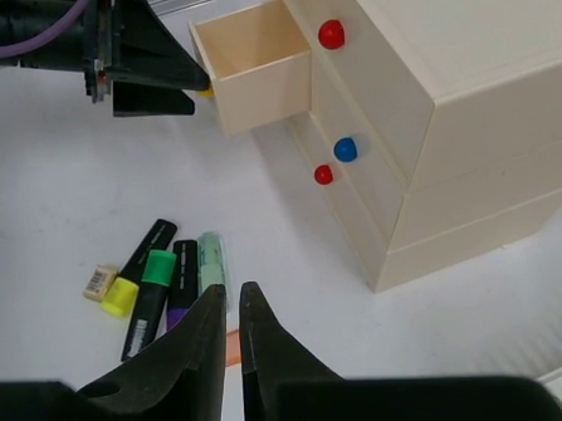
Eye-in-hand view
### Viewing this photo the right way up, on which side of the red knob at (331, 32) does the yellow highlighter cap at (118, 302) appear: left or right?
left

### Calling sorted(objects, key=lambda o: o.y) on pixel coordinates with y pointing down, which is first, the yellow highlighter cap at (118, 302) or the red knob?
the red knob

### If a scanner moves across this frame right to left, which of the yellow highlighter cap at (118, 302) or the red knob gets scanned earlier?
the red knob

